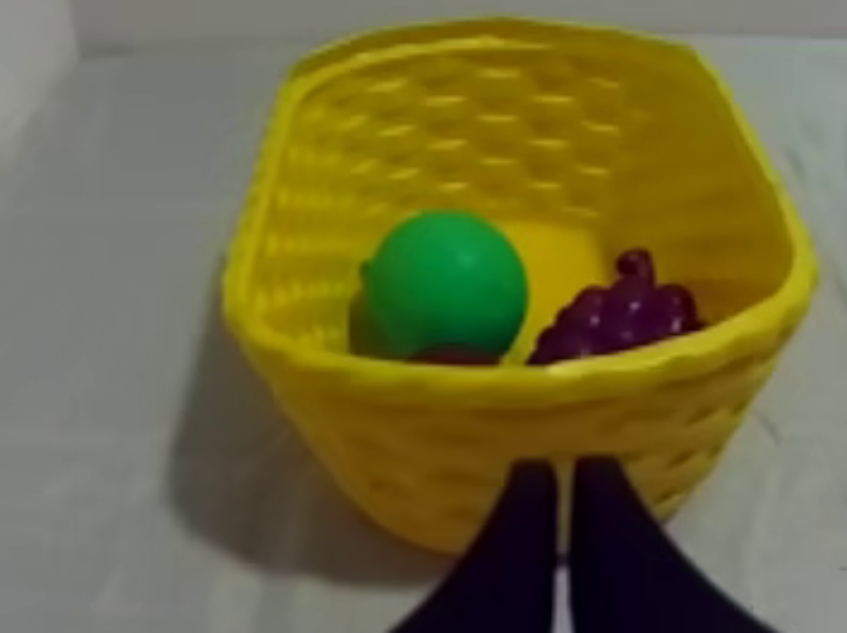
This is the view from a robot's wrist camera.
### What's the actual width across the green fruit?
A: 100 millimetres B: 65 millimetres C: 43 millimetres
B

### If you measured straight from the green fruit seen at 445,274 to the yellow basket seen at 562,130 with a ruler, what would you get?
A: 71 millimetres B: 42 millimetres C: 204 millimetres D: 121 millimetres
D

